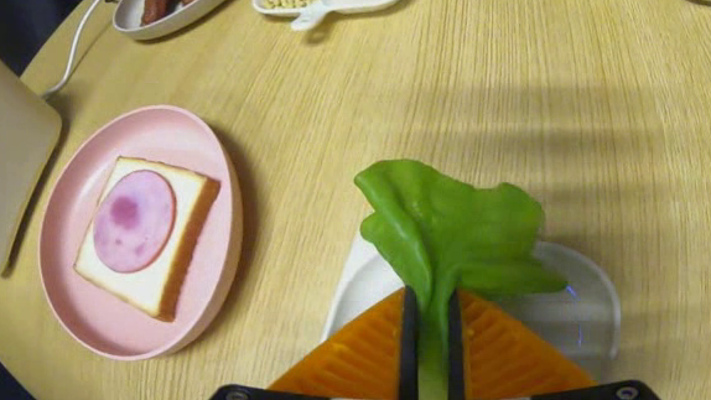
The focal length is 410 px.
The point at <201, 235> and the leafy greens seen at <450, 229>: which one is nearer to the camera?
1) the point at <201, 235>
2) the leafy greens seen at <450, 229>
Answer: 2
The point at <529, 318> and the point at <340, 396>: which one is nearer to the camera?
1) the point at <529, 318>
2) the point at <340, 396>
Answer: 2
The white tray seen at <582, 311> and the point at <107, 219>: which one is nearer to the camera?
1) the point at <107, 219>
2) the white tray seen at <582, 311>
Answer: 2
